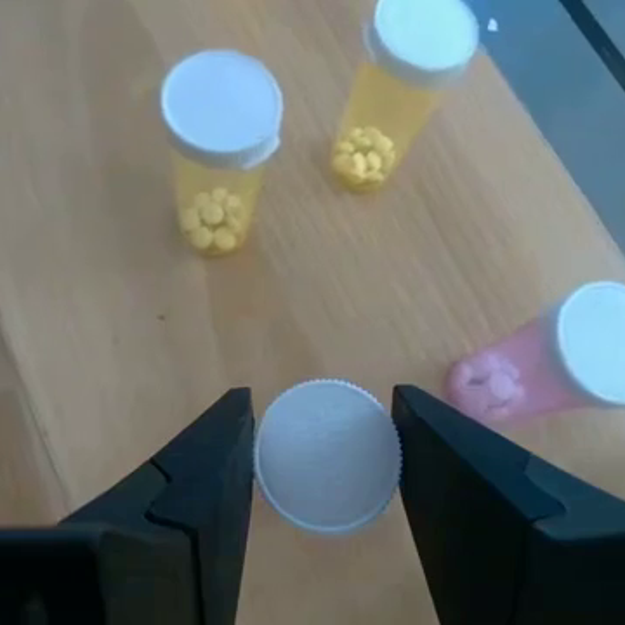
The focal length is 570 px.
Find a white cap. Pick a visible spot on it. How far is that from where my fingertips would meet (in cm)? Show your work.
Where the fingertips would meet: pixel (331, 410), depth ~ 10.9 cm
White cap: pixel (221, 92), depth ~ 12.1 cm
Ahead = object depth - fingertip depth = 12.1 - 10.9 = 1.2 cm
Right of the fingertips ~ -2.2 cm
Down from the fingertips ~ -6.6 cm
Distance = sqrt(ahead**2 + right**2 + down**2) = sqrt(1.2**2 + (-2.2)**2 + (-6.6)**2) = 7.1 cm
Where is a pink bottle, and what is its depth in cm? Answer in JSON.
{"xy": [587, 356], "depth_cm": 11.3}
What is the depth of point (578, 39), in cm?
158.6
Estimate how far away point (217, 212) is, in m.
0.150
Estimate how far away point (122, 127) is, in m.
0.183
